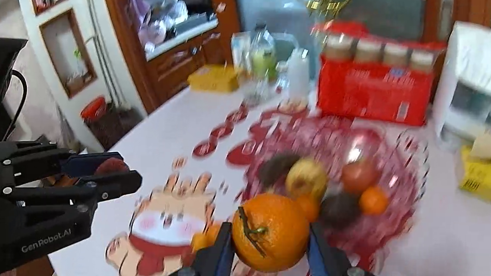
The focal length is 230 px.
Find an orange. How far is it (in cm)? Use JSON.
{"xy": [279, 226], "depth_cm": 10.1}
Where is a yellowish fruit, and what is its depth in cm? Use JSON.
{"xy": [306, 179], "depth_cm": 35.6}
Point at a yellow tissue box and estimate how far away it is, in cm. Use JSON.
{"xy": [210, 77], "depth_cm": 71.0}
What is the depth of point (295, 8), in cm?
60.1
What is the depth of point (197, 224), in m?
0.395
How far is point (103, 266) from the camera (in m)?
0.337
